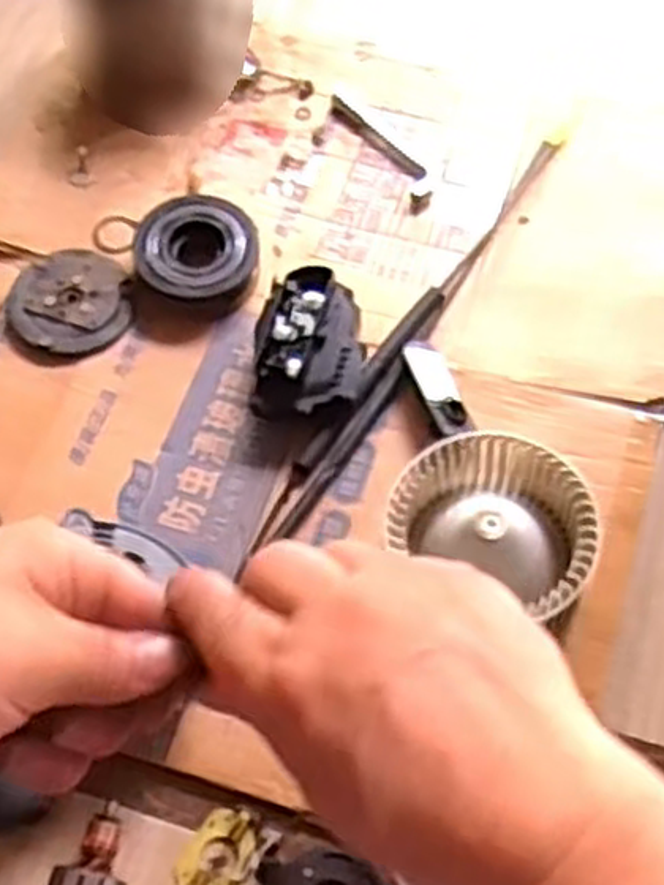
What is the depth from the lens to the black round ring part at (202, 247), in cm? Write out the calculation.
Edges: (132, 254), (259, 254)
True size across the view ≈ 10.8 cm
Apparent size = 259 - 132 = 127 px
Focal length ≈ 1100 px
Distance from the camera = focal length × true size / apparent size = 1100 × 10.8 / 127 = 93.5 cm
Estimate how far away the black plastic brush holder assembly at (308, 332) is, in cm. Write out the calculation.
Edges: (308, 265), (308, 416)
True size across the view ≈ 11.9 cm
Apparent size = 416 - 265 = 151 px
Distance from the camera = focal length × true size / apparent size = 1100 × 11.9 / 151 = 86.7 cm
